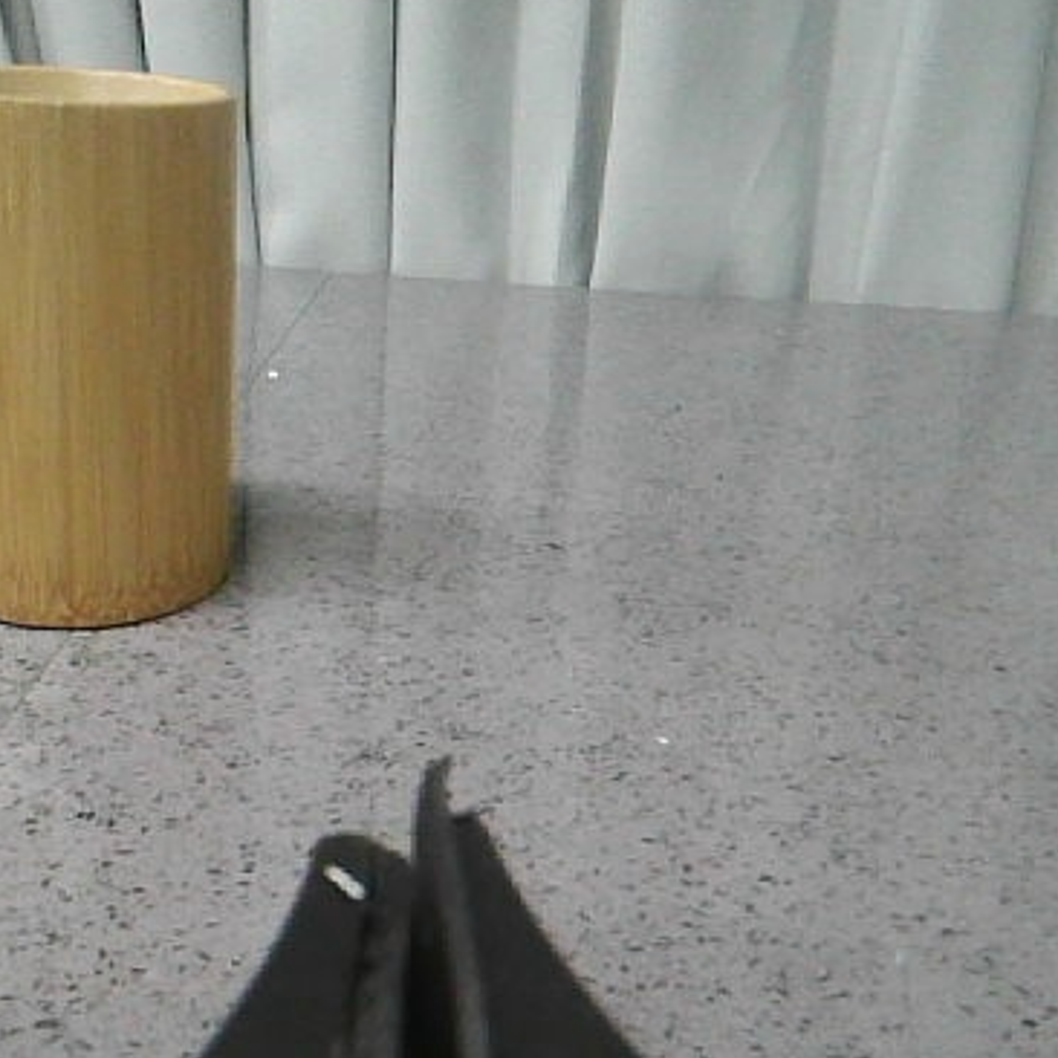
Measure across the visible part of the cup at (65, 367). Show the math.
Actual span ≈ 14.9 cm
Edge pixels: (65, 70), (65, 625)
Apparent span = 625 - 70 = 555 px
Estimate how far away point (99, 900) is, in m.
0.265
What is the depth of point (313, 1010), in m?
0.085
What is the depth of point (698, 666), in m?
0.363
